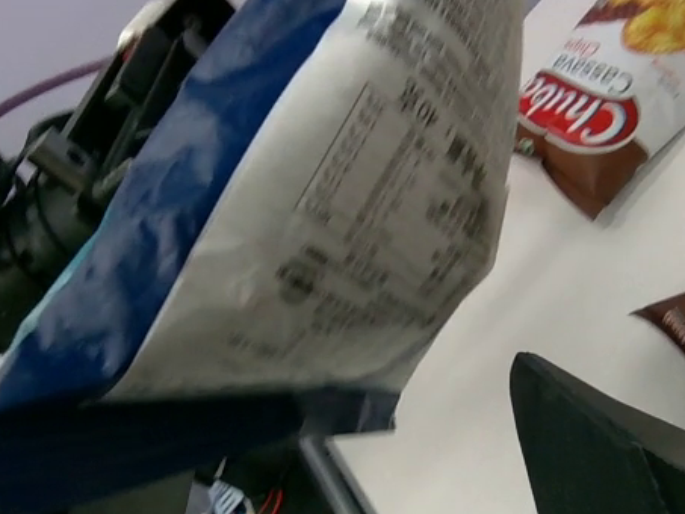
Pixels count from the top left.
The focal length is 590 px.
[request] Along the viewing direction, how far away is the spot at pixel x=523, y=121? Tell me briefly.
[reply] In camera coordinates, the spot at pixel x=523, y=121 has a depth of 54.3 cm.
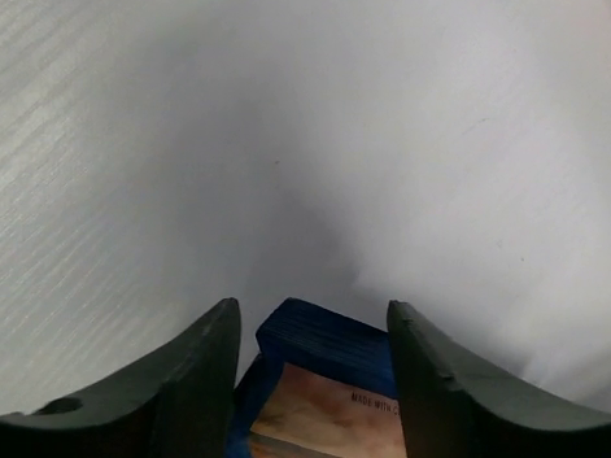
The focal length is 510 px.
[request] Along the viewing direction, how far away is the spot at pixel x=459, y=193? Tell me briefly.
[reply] In camera coordinates, the spot at pixel x=459, y=193 has a depth of 17.7 cm.
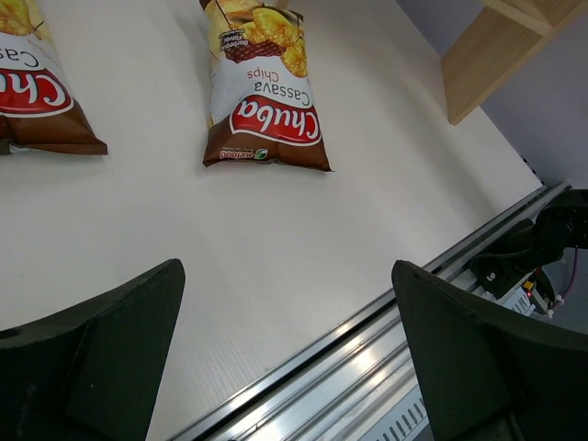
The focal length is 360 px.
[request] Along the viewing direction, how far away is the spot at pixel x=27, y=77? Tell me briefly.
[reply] In camera coordinates, the spot at pixel x=27, y=77 has a depth of 35.3 cm.
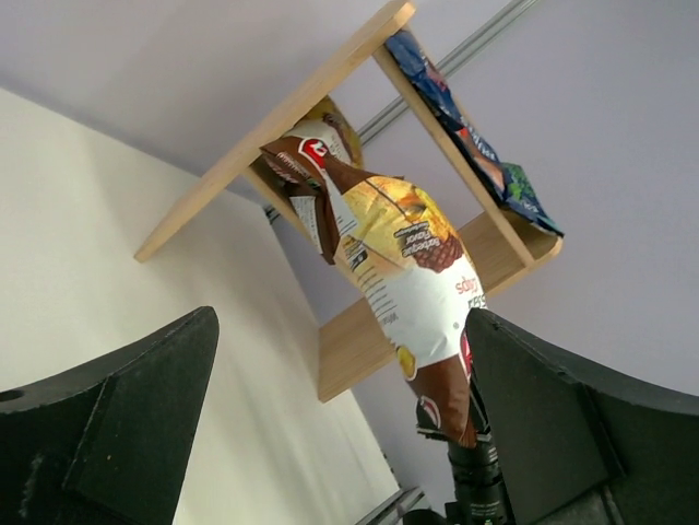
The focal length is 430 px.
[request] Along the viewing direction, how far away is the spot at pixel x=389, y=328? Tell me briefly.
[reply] In camera coordinates, the spot at pixel x=389, y=328 has a depth of 38.1 cm.
